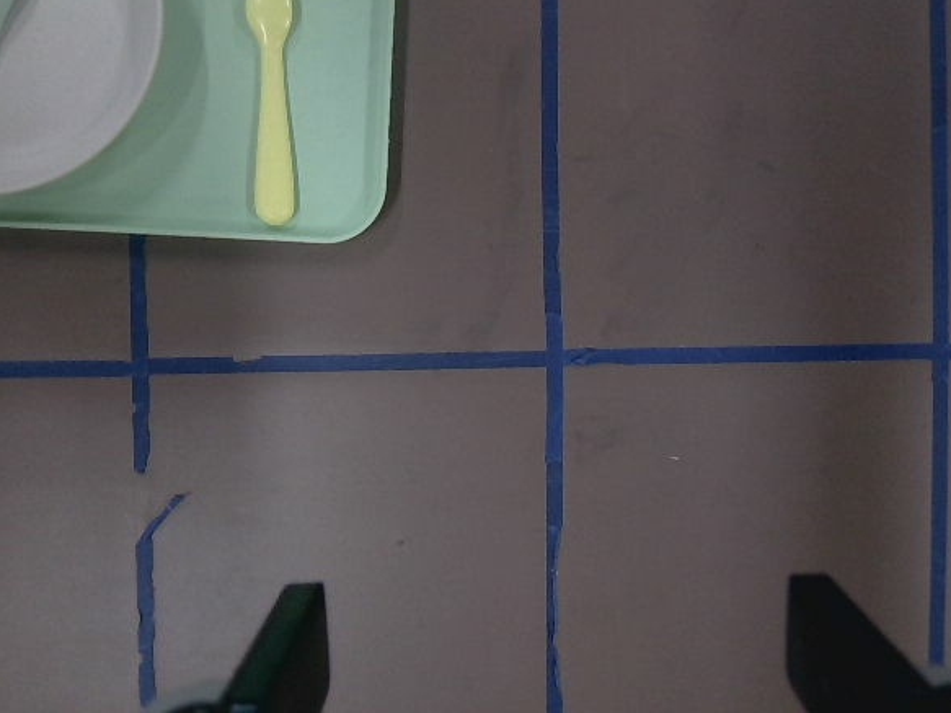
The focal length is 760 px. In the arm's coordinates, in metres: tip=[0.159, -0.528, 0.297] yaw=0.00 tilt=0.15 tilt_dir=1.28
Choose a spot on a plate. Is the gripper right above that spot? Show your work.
Plate: at (77, 56)
Going straight down, the gripper lands at: (500, 439)
Offset right in the picture: about -0.241 m
Offset up in the picture: about 0.226 m
Picture right, in the arm's axes = (cos(yaw), sin(yaw)) = (cos(0.00), sin(0.00)) = (1.000, 0.000)
Picture up, in the arm's axes = (-sin(yaw), cos(yaw)) = (0.000, 1.000)
Move = offset right * picture right + offset up * picture up = -0.241 * (1.000, 0.000) + 0.226 * (0.000, 1.000) = (-0.241, 0.226) m
Target = tip + move = (0.159, -0.528) + (-0.241, 0.226) = (-0.082, -0.302) m
Distance to move = sqrt((-0.241)^2 + 0.226^2) = 0.330 m
Lined up (within 0.02 m)? 0.330 >= 0.02, so no
